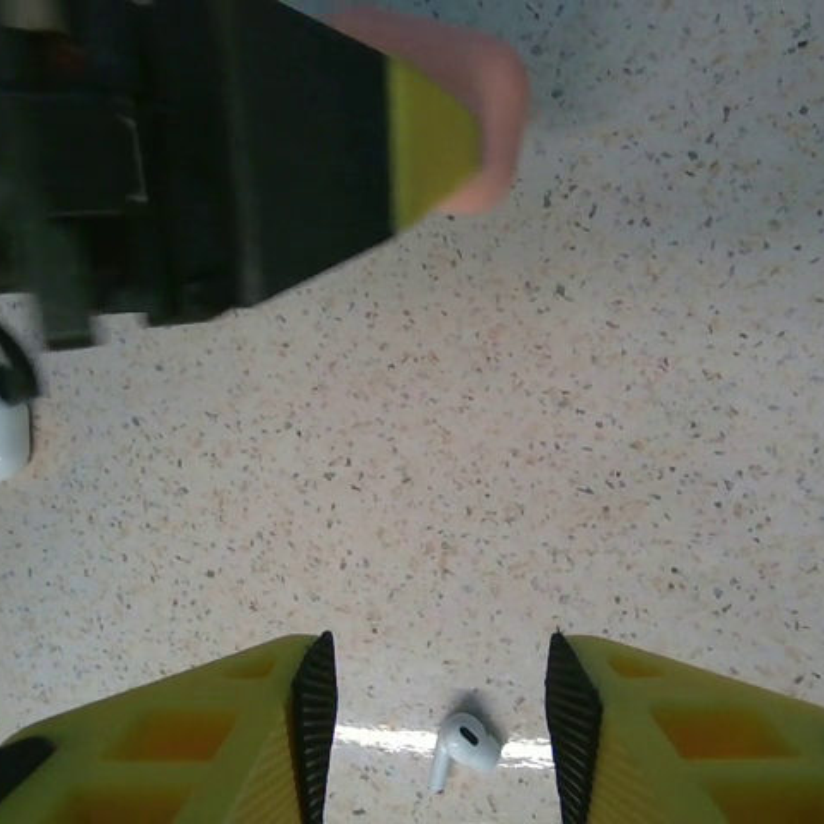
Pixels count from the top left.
Prompt: Estimate the white earbud's position minus the fingertip point, component-wise along the camera axes x forward, y right, z down, in meters.
Response: 0.140, 0.011, 0.081

